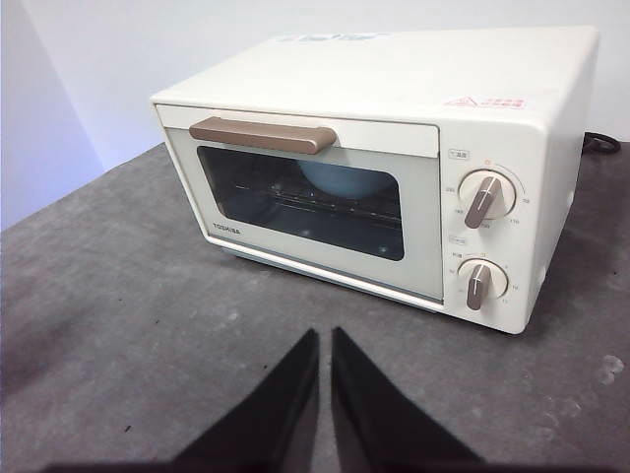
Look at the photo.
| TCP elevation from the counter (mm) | 221 |
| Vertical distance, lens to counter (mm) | 315 |
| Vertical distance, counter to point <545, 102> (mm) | 202 |
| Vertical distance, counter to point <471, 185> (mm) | 158 |
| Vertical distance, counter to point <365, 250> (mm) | 71 |
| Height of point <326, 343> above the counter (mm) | 0 |
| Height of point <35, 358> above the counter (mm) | 0 |
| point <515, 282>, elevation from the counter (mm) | 82 |
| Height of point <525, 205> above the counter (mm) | 148 |
